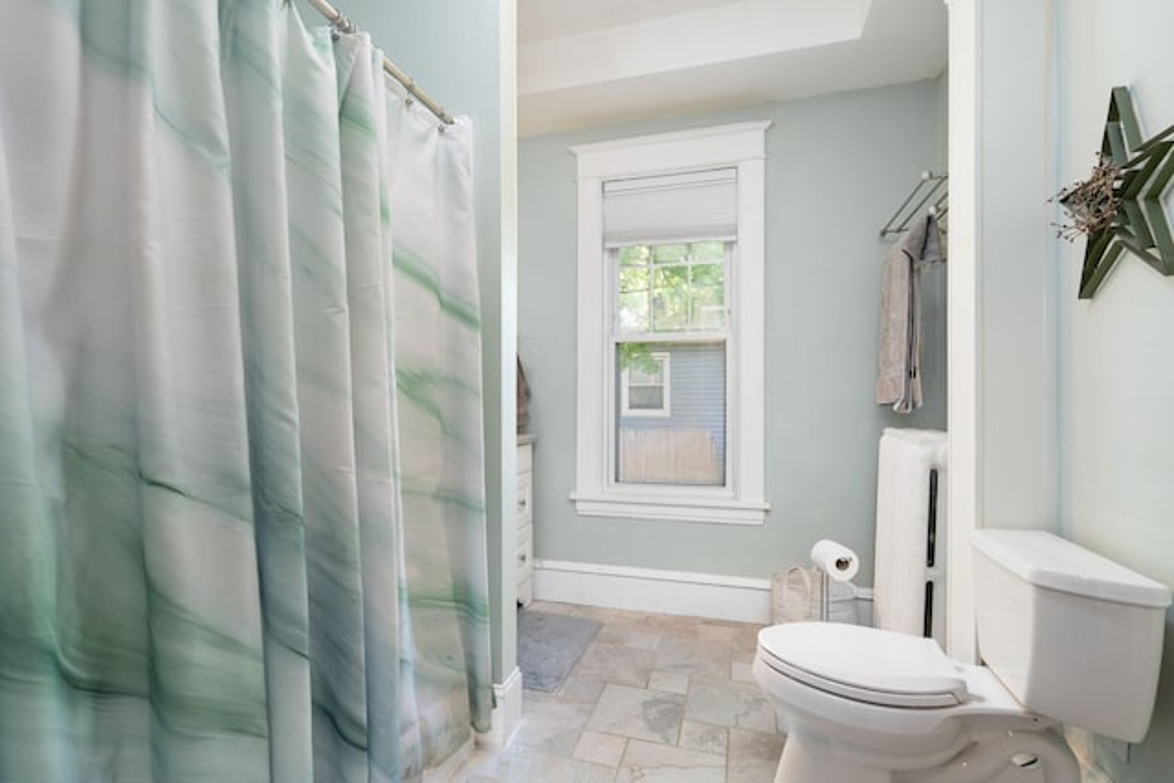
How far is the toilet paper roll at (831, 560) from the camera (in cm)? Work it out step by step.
Edge pixels: (812, 546), (857, 573)
Actual size ≈ 19.4 cm
Size in the image = √((857 - 812)² + (573 - 546)²) = 52 px
Focal length ≈ 550 px
Depth = focal length · actual size / size in the image = 550 · 19.4 / 52 = 205.2 cm
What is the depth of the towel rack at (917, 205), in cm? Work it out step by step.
Edge pixels: (936, 172), (887, 238)
Actual size ≈ 35.1 cm
Size in the image = √((936 - 887)² + (238 - 172)²) = 82 px
Depth = focal length · actual size / size in the image = 550 · 35.1 / 82 = 235.4 cm
